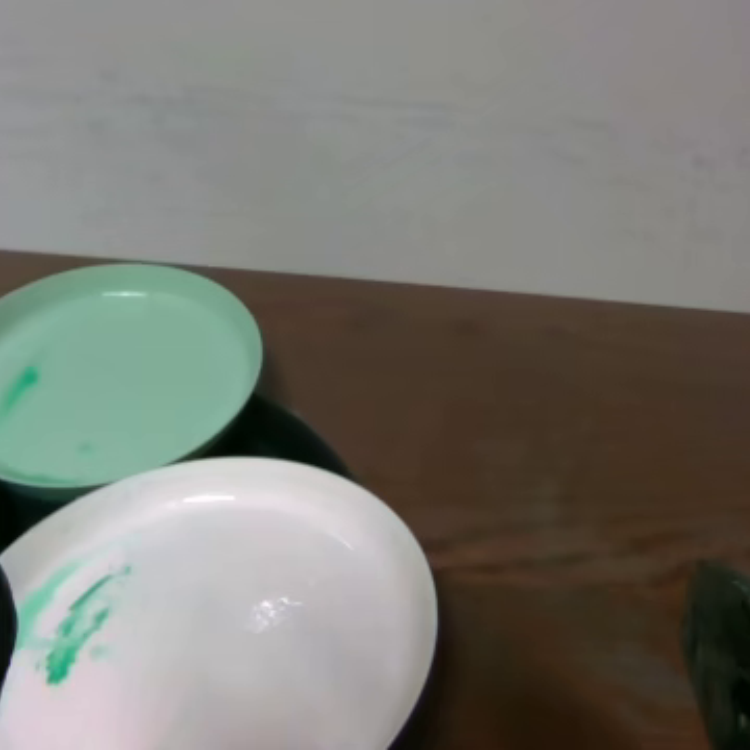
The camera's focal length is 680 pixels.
Left or right: where is the back plate located at (x=101, y=376) relative to the jaws?
1: right
2: left
2: left
Should the jaws be shifted right to match up with the white plate located at (x=228, y=594)?
1: Yes
2: No
2: No
The back plate located at (x=101, y=376): how far in front of the fingers, along the direction the hand points?
1: 508 mm
2: 293 mm
3: 881 mm
4: 169 mm
2: 293 mm
How far back from the lens is the white plate located at (x=228, y=594)?
1: 614 mm
2: 287 mm
3: 1314 mm
2: 287 mm
